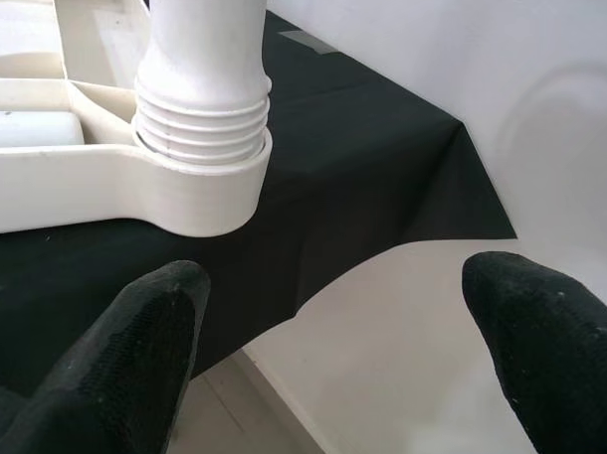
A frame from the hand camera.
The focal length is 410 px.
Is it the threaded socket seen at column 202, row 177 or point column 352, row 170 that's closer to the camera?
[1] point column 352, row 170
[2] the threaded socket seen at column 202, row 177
[2]
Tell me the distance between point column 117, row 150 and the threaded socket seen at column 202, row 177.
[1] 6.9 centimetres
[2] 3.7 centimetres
[2]
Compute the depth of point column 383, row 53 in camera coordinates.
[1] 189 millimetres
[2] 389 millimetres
[2]
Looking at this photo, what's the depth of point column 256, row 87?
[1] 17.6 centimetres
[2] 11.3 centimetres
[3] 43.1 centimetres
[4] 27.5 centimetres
[1]
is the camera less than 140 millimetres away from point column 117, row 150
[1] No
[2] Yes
[1]
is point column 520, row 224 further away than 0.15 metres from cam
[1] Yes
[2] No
[1]
